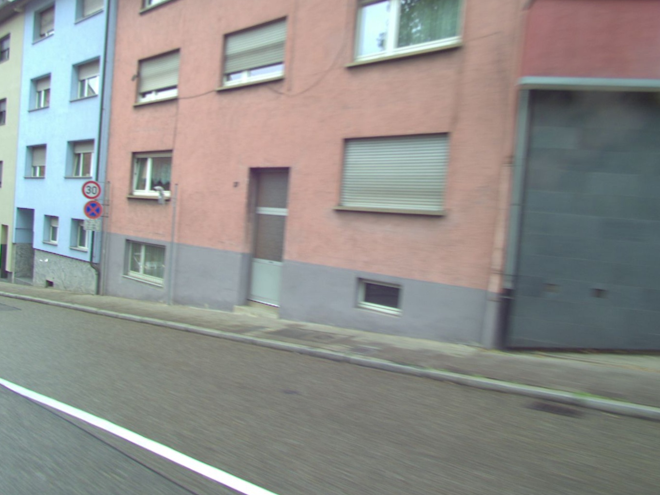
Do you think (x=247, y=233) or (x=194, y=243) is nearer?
(x=247, y=233)

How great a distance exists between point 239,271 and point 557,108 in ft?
23.3

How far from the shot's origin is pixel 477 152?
26.6 ft

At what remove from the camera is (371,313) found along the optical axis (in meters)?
9.16

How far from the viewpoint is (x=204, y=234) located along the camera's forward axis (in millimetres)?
12034

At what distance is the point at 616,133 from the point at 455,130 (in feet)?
7.22

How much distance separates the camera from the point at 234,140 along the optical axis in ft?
37.7

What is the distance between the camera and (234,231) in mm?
11390

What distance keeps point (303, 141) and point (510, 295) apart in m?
5.05

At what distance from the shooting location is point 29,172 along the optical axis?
1910cm

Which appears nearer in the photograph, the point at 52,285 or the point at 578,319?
the point at 578,319

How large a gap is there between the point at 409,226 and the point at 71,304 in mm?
9580

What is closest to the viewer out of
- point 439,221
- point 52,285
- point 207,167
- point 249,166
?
point 439,221

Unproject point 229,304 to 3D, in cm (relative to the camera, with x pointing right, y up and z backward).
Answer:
(-243, -133, -1147)

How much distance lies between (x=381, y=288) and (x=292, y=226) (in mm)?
2388

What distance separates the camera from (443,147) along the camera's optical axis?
8.55 meters

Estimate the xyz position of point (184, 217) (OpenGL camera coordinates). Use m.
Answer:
(-3.90, 0.76, -12.56)

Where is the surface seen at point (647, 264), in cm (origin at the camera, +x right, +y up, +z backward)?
(435, -22, -731)

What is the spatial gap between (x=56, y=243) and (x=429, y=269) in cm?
1501

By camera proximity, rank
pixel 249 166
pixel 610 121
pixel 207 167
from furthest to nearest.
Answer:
pixel 207 167, pixel 249 166, pixel 610 121

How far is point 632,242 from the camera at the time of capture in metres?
7.35

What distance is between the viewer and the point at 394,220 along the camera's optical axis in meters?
8.95

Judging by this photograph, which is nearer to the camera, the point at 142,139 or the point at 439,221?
the point at 439,221
